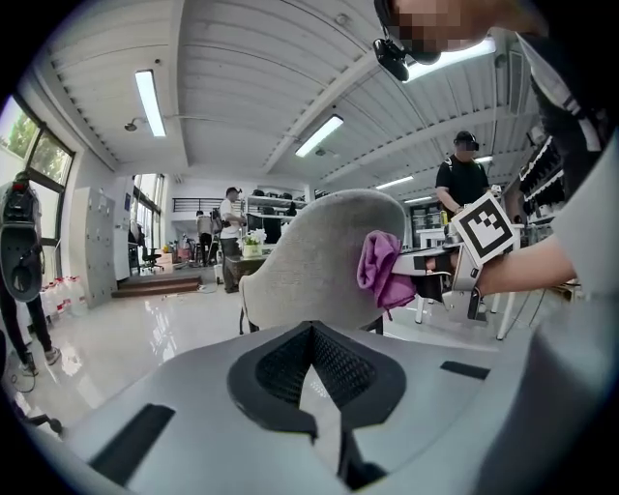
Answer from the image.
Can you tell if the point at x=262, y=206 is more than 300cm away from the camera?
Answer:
Yes.
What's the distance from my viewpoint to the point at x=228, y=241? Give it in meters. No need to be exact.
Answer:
2.18m.
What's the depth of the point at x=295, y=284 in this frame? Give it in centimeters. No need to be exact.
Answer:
26cm.
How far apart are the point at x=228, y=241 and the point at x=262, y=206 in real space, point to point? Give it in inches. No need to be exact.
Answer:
71in.
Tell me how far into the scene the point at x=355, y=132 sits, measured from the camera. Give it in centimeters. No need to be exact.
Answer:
246cm.
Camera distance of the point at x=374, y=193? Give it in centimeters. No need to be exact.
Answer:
23cm.
